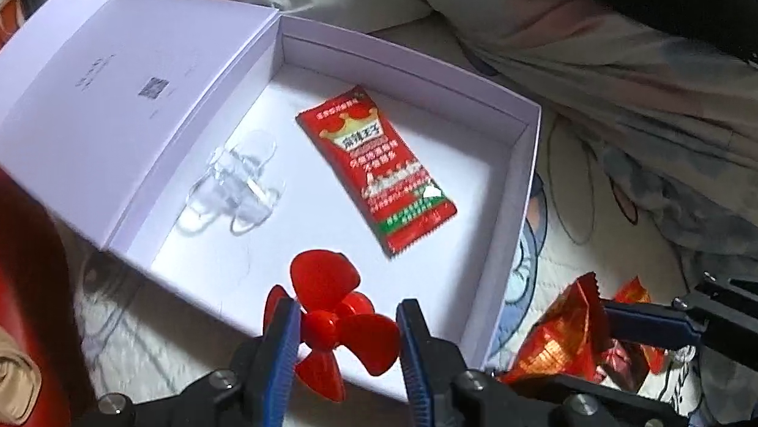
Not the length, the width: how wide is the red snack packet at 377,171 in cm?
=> About 5.6 cm
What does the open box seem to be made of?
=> Cardboard
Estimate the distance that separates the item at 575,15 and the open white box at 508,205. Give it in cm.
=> About 16.9 cm
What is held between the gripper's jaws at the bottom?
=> A red propeller
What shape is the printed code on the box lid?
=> Square
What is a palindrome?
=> A palindrome is a word or phrase that reads the same forwards and backwards.
